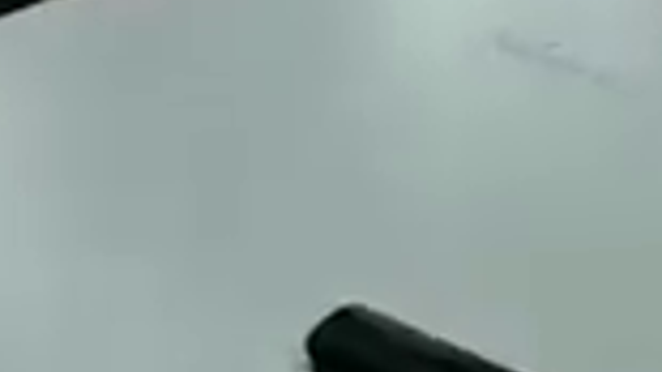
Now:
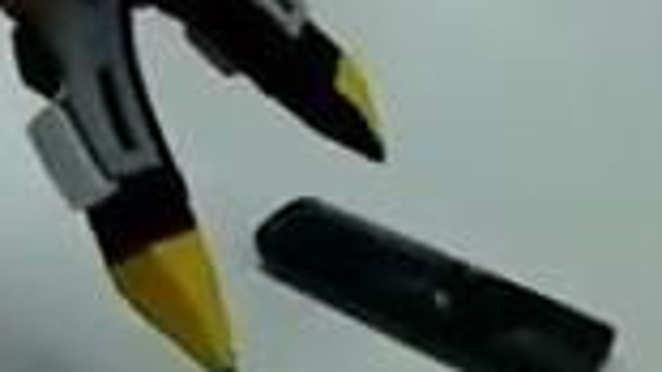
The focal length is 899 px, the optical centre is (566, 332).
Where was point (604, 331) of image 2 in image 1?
out of view
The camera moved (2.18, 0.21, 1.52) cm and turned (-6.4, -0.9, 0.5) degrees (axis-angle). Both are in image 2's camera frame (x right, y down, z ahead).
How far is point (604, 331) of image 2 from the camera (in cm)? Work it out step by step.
Match in image 1: out of view, so can't triangulate
Depth ≈ 31.8 cm
